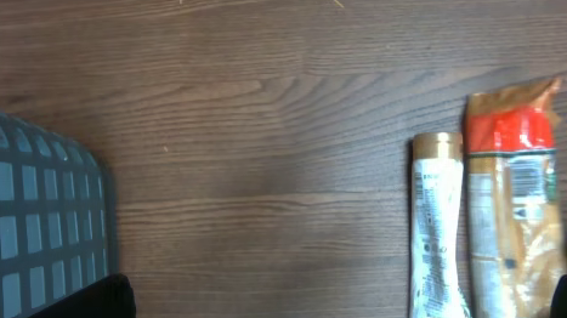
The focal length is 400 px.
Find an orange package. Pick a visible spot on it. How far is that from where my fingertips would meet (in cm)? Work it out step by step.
Where the fingertips would meet: pixel (333, 297), depth ≈ 9.5 cm
Orange package: pixel (517, 236), depth ≈ 35.7 cm
Forward = object depth - fingertip depth = 35.7 - 9.5 = 26.2 cm
Right of the fingertips ≈ 16.5 cm
Down from the fingertips ≈ 3.7 cm
Straight-line distance = √(forward² + right² + down²) = √(26.2² + 16.5² + 3.7²) = 31.2 cm
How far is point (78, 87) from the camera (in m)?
0.427
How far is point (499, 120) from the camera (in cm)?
37.0
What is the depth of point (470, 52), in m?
0.425
